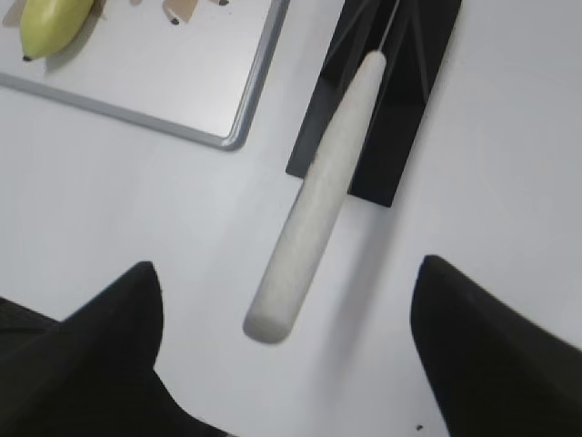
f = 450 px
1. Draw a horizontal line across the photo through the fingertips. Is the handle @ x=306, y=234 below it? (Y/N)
N
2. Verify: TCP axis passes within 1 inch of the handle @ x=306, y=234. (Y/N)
Y
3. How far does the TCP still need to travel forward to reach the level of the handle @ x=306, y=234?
2.0 inches
